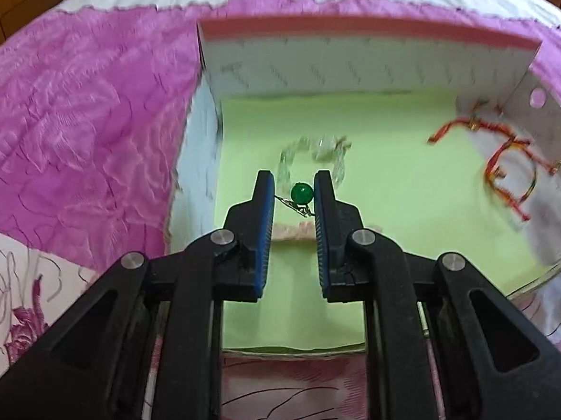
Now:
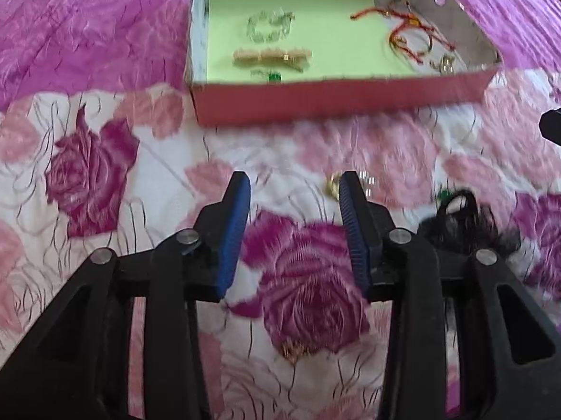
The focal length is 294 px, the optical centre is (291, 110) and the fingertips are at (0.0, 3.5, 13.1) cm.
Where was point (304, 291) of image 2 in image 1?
out of view
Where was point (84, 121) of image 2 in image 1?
[39, 305]
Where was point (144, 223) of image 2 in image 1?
out of view
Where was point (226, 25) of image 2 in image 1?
[245, 162]
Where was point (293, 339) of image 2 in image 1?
out of view
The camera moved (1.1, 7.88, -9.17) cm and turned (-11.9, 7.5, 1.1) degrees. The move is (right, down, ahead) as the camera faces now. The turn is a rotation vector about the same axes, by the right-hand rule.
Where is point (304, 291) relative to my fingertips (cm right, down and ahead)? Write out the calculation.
In image 1: out of view, so can't triangulate
Estimated depth: about 13.6 cm
Right of the camera: about 0.7 cm
Down from the camera: about 9.7 cm
Offset = (right, down, depth) - fingertips = (0.7, 9.7, 13.6) - (0.0, 3.5, 13.1) = (0.7, 6.2, 0.5) cm
If I closed now, would that point be between the fingertips? no
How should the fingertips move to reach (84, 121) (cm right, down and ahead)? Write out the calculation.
In image 1: (39, 305)
Lens distortion: too large to triangulate
Estimated depth: about 18.0 cm
Right of the camera: about -15.5 cm
Down from the camera: about 0.8 cm
Offset = (right, down, depth) - fingertips = (-15.5, 0.8, 18.0) - (0.0, 3.5, 13.1) = (-15.5, -2.7, 4.9) cm
If I closed now, would that point be between the fingertips? no
